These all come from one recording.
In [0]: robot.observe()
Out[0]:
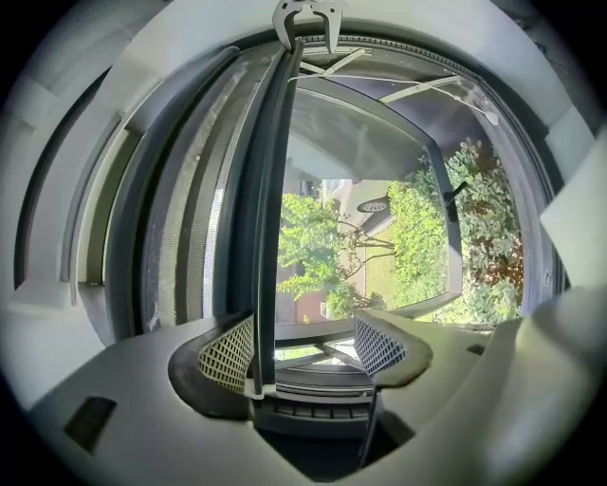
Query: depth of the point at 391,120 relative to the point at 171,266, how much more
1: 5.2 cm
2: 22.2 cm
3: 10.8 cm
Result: 2
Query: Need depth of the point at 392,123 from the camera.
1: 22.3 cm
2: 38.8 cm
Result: 2
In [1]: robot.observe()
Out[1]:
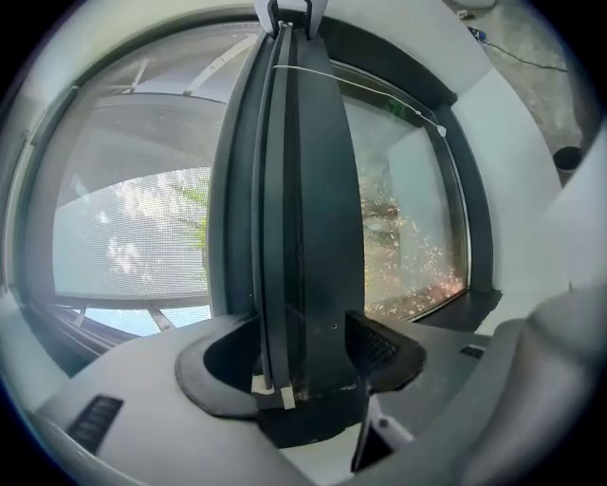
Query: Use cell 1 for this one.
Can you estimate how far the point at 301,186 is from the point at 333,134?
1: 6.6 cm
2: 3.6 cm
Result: 1
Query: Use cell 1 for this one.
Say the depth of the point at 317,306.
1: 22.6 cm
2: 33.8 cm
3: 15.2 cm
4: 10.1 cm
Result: 4
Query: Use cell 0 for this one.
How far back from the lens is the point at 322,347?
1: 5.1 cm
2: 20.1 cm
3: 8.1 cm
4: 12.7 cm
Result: 2
